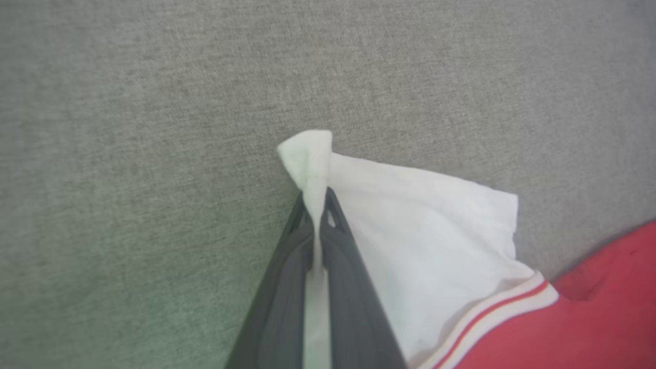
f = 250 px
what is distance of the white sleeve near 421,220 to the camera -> ~4.6 inches.
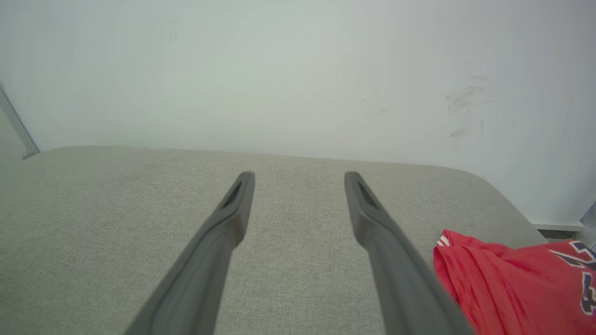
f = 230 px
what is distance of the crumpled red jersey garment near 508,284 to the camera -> ~8.4 inches.
